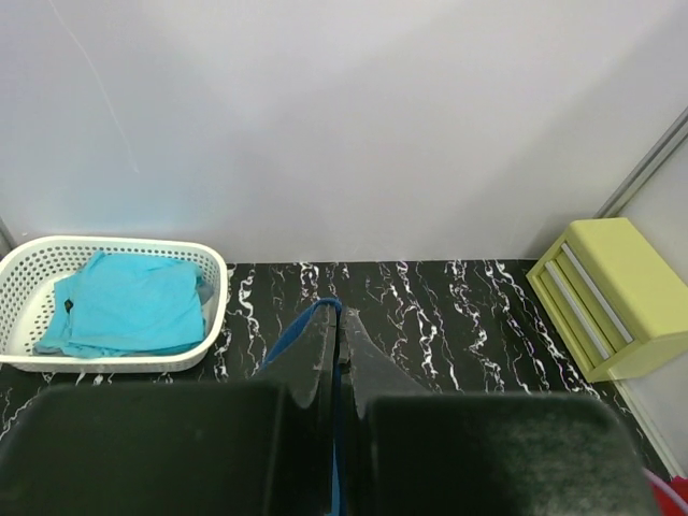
Input: what's the real distance the point at 82,350 to the point at 627,153
Output: ~102.9cm
Input: Checking: how far is the point at 660,186 from the point at 488,268?
Output: ~37.5cm
Input: Compute the norm of the vector from the point at 524,249 to the point at 27,281.
Output: ~102.4cm
